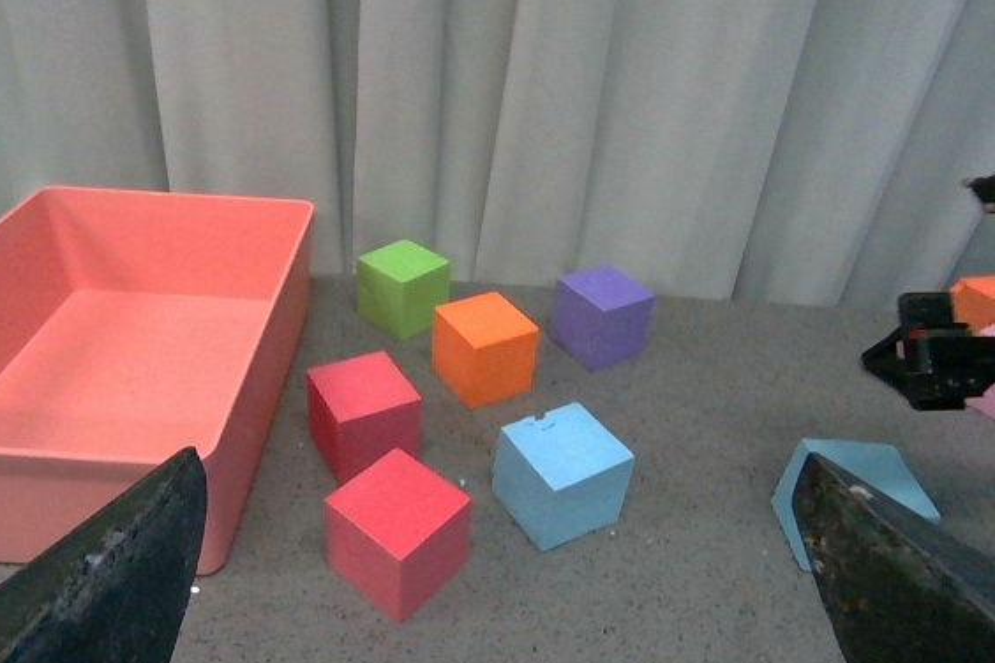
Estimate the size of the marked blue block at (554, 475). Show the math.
True size ~ 8.7 cm
Opposite edges: (500, 499), (624, 446)
Size in pixels = sqrt((624 - 500)**2 + (499 - 446)**2) = 135 px
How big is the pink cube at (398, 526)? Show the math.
True size ~ 7.9 cm
Opposite edges: (347, 578), (445, 481)
Size in pixels = sqrt((445 - 347)**2 + (578 - 481)**2) = 138 px
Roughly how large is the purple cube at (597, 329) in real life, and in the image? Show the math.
True size ~ 9.4 cm
Opposite edges: (590, 369), (610, 266)
Size in pixels = sqrt((610 - 590)**2 + (369 - 266)**2) = 105 px
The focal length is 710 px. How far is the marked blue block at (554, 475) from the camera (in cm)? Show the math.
Distance from the camera = focal length * true size / size in pixels = 710 * 8.7 / 135 = 45.8 cm
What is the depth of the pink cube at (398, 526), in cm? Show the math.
Distance from the camera = focal length * true size / size in pixels = 710 * 7.9 / 138 = 40.6 cm
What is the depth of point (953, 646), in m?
0.073
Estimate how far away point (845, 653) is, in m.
0.089
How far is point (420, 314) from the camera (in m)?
0.630
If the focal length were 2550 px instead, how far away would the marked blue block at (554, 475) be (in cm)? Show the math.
Distance from the camera = focal length * true size / size in pixels = 2550 * 8.7 / 135 = 164.3 cm
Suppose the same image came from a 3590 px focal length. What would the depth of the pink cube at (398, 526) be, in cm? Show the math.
Distance from the camera = focal length * true size / size in pixels = 3590 * 7.9 / 138 = 205.5 cm
